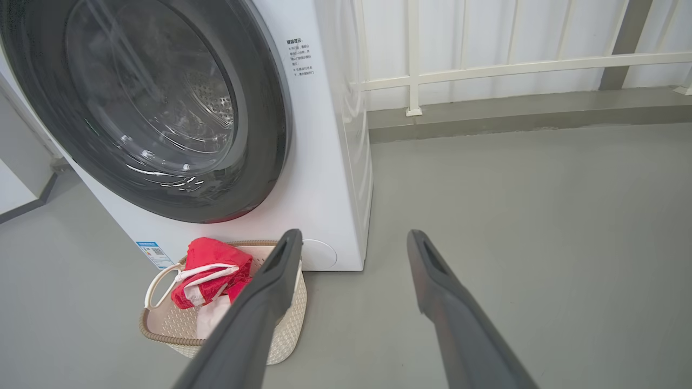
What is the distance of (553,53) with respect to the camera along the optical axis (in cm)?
107.0

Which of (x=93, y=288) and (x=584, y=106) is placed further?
(x=584, y=106)

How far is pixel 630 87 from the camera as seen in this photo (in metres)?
1.13

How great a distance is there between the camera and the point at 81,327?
66.9 centimetres

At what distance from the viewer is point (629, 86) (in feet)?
3.69

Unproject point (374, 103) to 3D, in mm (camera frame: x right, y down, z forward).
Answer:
(161, -591, 1376)

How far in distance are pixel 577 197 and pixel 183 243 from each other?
1095 millimetres

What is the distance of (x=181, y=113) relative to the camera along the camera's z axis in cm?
48.9

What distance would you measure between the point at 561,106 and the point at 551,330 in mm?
1064

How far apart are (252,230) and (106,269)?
2.093 feet

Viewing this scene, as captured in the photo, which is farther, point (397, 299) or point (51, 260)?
point (51, 260)

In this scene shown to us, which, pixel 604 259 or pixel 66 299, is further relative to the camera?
pixel 66 299

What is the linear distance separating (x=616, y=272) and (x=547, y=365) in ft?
0.97

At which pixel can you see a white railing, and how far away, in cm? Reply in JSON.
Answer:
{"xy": [487, 71], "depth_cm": 112.0}

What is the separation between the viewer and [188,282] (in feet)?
1.63

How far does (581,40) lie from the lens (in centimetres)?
102.6

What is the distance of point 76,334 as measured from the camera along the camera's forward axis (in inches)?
25.71

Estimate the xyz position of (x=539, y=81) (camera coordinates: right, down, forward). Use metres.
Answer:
(0.921, -0.636, 1.203)
